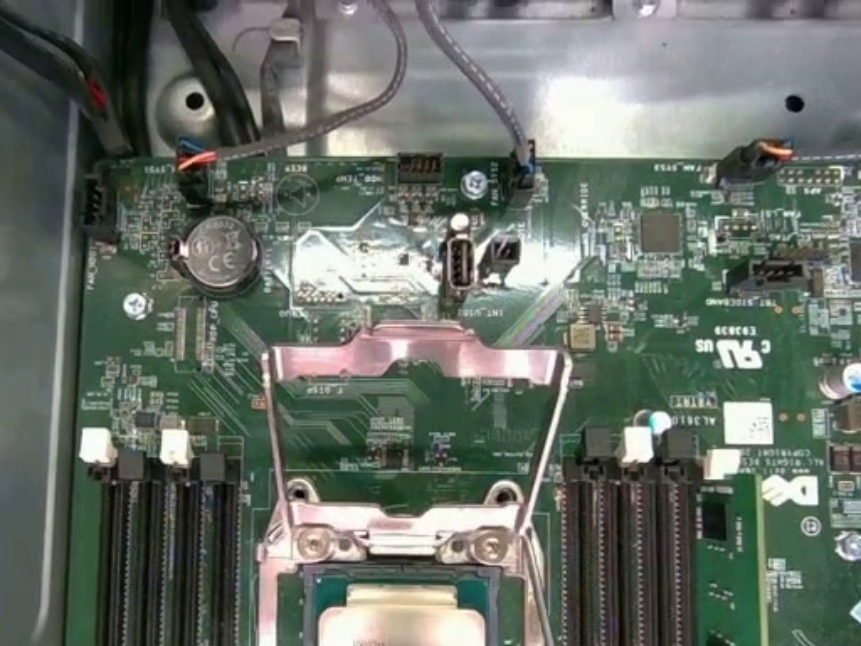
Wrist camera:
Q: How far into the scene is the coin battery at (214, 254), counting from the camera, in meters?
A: Its depth is about 0.181 m.
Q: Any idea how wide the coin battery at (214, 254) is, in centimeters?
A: The coin battery at (214, 254): about 2.2 cm.
